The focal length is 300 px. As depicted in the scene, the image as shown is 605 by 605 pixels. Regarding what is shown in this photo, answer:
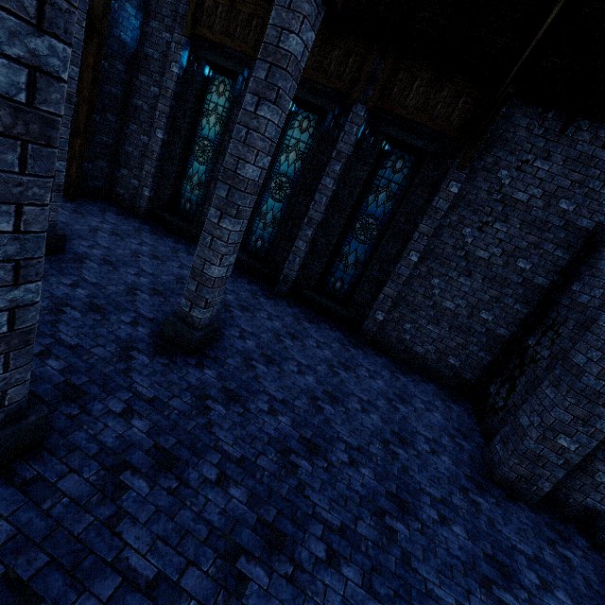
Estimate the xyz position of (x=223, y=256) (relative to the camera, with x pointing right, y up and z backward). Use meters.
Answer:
(-1.26, 0.73, -4.84)

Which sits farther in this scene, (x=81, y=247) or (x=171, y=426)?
(x=81, y=247)

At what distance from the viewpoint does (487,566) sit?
13.4 ft

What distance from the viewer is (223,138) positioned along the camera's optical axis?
953 cm

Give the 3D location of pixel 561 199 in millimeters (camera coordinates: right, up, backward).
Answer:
(6096, 2418, -7133)

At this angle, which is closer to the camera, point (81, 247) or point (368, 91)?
point (81, 247)

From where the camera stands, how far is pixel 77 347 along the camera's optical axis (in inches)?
177

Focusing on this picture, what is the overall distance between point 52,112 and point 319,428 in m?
5.00

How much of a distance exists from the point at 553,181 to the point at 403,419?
21.4 ft

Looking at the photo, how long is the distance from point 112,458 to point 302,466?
94.3 inches

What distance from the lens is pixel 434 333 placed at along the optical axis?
8.68 metres

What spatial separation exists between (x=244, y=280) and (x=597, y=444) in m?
8.98

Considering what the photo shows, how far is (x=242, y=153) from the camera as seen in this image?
433 centimetres

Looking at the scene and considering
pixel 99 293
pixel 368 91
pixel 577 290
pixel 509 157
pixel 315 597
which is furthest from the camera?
pixel 368 91

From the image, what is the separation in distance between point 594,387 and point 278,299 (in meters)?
7.35

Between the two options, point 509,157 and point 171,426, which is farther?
point 509,157

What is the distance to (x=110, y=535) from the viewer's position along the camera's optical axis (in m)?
2.75

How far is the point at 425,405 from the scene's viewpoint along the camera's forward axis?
742 centimetres

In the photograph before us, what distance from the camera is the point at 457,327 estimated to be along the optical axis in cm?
846

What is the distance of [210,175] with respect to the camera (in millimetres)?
9867

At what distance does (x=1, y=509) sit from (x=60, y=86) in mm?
3391

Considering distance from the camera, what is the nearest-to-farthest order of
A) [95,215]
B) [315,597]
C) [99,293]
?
[315,597] → [99,293] → [95,215]

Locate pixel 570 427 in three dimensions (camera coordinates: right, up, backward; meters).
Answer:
(4.58, -2.14, -5.16)
